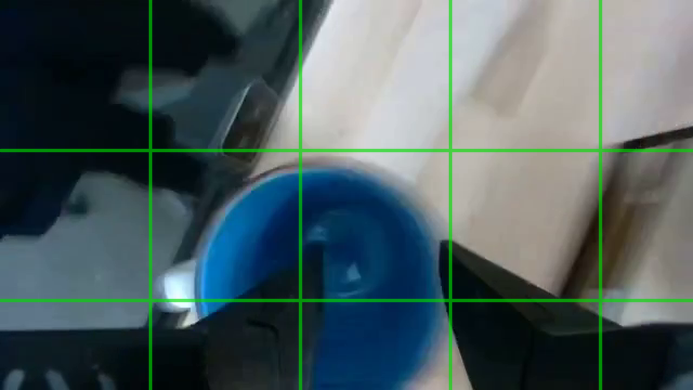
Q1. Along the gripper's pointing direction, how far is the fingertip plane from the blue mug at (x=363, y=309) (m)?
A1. 0.064 meters

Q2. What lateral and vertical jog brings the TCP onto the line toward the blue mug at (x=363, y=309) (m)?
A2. left 0.005 meters, down 0.071 meters

